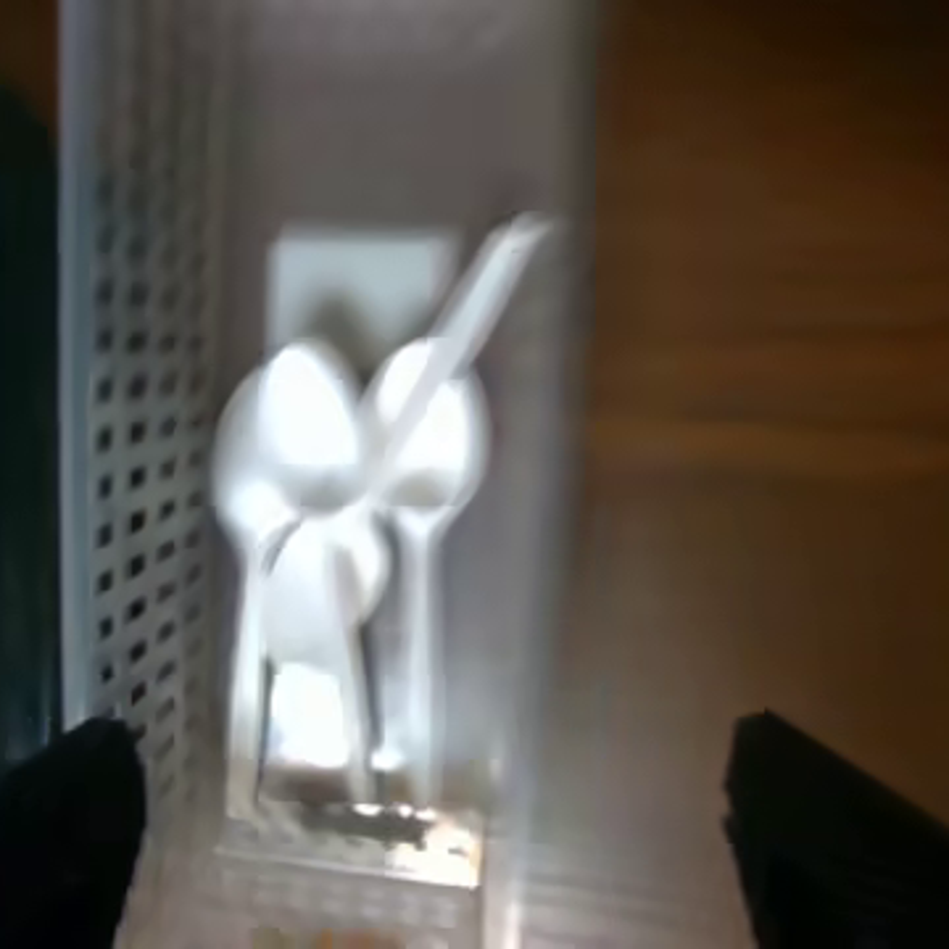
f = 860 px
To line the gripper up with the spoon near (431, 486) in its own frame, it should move 0.3 cm to the right and 5.4 cm down.
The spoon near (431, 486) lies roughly 19.8 cm from the fingertips.
